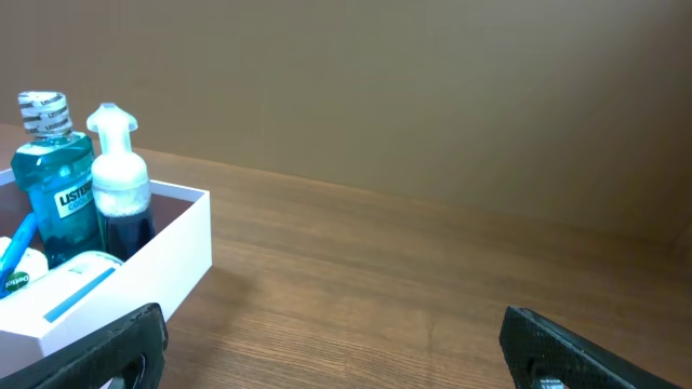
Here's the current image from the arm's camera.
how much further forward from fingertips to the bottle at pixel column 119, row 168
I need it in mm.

204 mm

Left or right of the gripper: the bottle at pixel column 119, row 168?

left

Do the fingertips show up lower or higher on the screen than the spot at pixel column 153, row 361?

higher

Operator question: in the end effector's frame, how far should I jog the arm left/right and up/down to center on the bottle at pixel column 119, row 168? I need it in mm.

left 190 mm and down 32 mm

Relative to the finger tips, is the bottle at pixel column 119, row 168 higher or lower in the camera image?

higher

